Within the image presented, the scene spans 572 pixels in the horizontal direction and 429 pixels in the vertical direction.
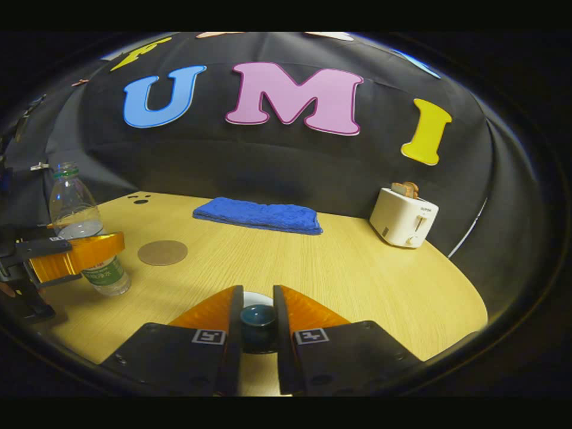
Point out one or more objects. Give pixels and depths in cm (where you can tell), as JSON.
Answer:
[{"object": "lid knob", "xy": [257, 316], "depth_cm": 10.3}, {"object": "water bottle", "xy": [103, 275]}]

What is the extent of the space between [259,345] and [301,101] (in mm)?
618

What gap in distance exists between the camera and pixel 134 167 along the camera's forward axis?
0.58m

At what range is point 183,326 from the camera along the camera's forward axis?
0.07 meters

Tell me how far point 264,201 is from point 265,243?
27.4 centimetres

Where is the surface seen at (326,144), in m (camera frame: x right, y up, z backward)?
(0.131, 0.245, -0.550)

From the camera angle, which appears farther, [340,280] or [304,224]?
[304,224]

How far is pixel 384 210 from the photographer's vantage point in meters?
0.58

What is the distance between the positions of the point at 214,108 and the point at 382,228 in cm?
68.6

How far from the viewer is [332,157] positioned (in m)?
0.57

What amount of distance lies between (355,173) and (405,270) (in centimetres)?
37.5

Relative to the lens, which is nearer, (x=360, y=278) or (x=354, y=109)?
(x=360, y=278)

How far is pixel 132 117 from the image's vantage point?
45.4 centimetres

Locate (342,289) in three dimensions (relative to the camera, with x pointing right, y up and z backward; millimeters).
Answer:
(103, -145, -299)

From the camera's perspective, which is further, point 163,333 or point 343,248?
point 343,248

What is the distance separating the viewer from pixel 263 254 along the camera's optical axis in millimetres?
381

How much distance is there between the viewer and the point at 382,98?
452mm

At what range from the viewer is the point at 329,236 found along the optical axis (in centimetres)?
51.4
